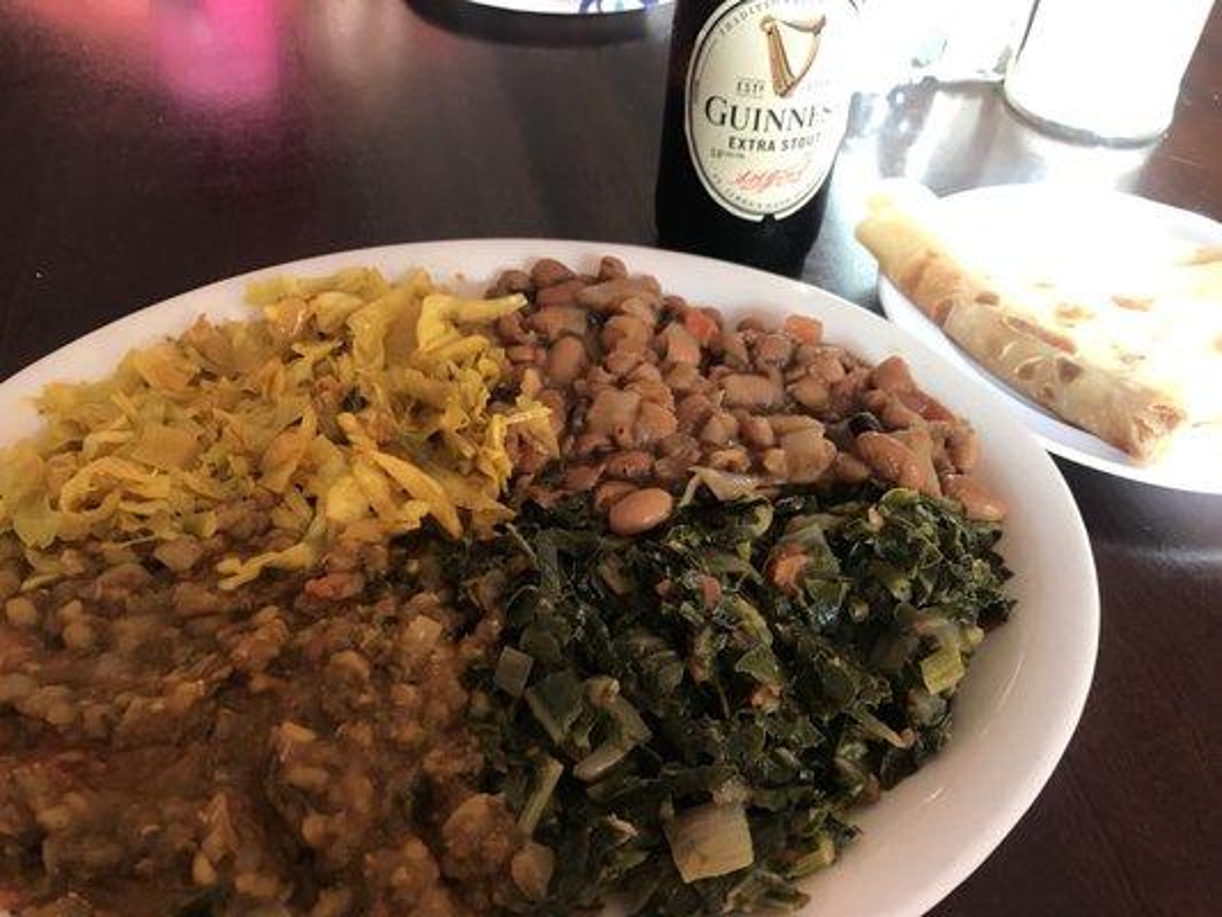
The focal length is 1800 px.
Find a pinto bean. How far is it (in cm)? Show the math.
Pixel: (620, 292)
Edge pixels: (578, 299), (656, 287)
Span in the image = √((656 − 578)² + (299 − 287)²) = 79 px
Actual span ≈ 2.0 cm
Depth = focal length × actual span ÷ span in the image = 1800 × 2.0 ÷ 79 = 45.6 cm
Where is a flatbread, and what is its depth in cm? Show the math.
Pixel: (1069, 322)
Edge pixels: (858, 230), (1220, 386)
Span in the image = √((1220 − 858)² + (386 − 230)²) = 394 px
Actual span ≈ 10.8 cm
Depth = focal length × actual span ÷ span in the image = 1800 × 10.8 ÷ 394 = 49.3 cm
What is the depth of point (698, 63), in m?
0.464
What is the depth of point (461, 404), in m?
0.428
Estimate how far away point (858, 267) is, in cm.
53.8
